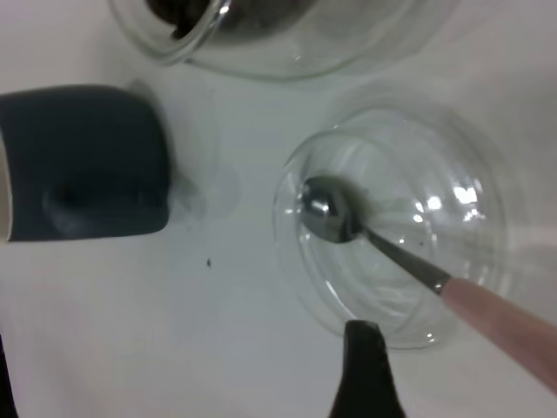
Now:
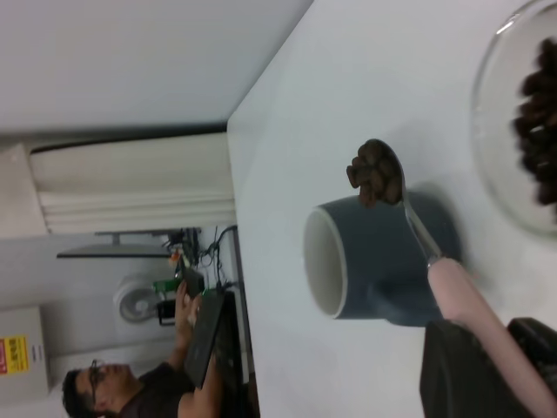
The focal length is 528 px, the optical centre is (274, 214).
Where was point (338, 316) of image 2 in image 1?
[11, 239]
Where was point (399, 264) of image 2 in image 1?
[86, 168]
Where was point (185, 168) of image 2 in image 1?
out of view
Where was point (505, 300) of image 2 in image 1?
[207, 204]
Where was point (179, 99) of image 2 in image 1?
out of view
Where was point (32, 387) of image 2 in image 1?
out of view
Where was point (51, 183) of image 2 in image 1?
out of view
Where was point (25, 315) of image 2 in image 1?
out of view
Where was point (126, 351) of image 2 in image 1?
out of view
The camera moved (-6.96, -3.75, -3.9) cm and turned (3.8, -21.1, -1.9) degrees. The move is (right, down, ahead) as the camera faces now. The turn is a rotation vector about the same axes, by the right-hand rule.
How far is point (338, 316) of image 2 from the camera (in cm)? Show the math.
Same point in image 1: (11, 239)
Lens distortion: small
Without the rotation = (11, 239) rotated by (-3.8, 21.1, 1.9) degrees = (223, 265)
Disparity in x = 223 - 338 = -115 px
Pixels from centre = 223 - 274 = -51 px
Depth = (focal length * move right - pixels from centre * move ahead) / disparity = (528 * (-6.96) - (-51) * (-3.9)) / (-115) = (-3674.88 - 198.9) / (-115) = -3873.78 / (-115) = 33.7 cm
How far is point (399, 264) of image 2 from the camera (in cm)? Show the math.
Same point in image 1: (86, 168)
Lens distortion: small
Without the rotation = (86, 168) rotated by (-3.8, 21.1, 1.9) degrees = (289, 202)
Disparity in x = 289 - 399 = -110 px
Pixels from centre = 289 - 274 = 15 px
Depth = (focal length * move right - pixels from centre * move ahead) / disparity = (528 * (-6.96) - 15 * (-3.9)) / (-110) = (-3674.88 - (-58.5)) / (-110) = -3616.38 / (-110) = 32.9 cm
